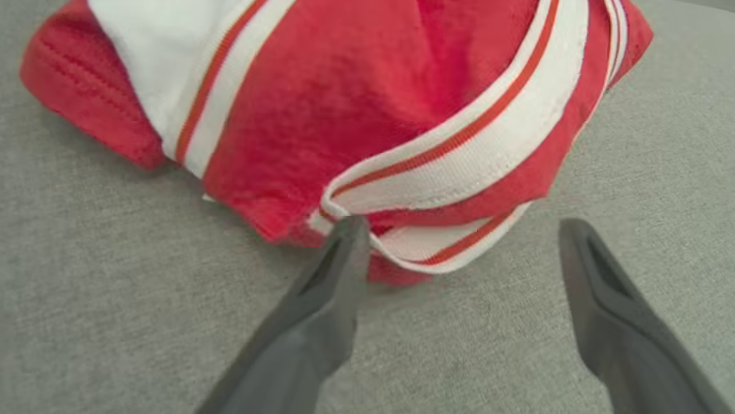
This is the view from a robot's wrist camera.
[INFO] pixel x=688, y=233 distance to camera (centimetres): 24.7
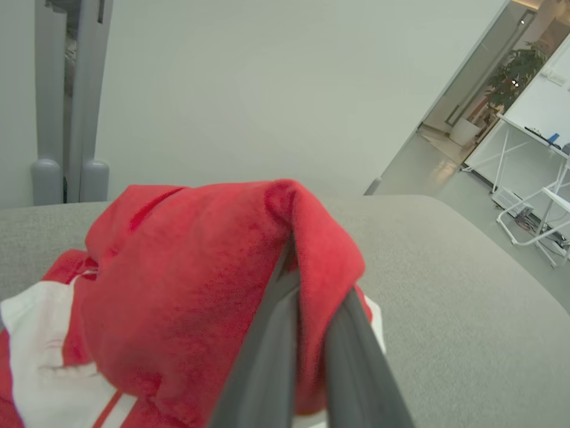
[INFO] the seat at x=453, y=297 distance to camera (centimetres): 42.0
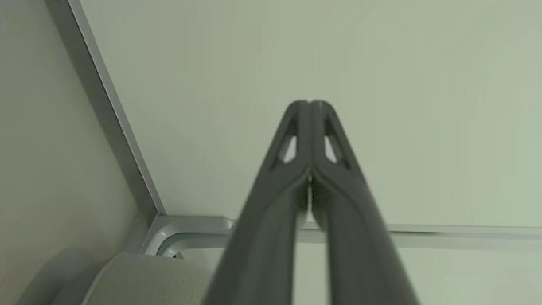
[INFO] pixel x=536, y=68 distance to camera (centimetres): 54.4
